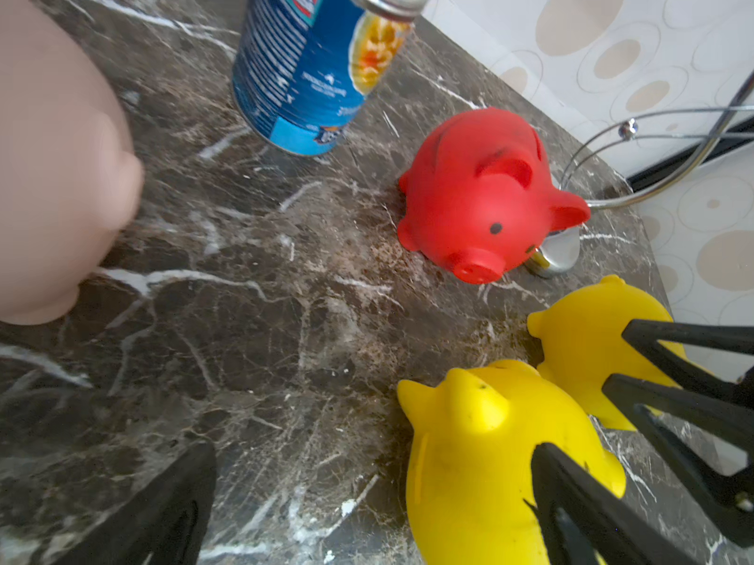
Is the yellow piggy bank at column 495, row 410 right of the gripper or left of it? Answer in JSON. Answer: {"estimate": "right"}
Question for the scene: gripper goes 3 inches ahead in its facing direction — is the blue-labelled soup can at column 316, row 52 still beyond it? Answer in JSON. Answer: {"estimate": true}
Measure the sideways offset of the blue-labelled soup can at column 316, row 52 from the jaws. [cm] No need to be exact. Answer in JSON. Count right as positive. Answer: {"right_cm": -3}
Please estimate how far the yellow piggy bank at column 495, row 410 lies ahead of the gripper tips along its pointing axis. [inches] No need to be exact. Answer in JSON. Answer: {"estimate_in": 2}
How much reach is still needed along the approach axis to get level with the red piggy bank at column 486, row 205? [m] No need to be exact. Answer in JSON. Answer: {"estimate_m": 0.13}
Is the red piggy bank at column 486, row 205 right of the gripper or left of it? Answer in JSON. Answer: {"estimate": "right"}
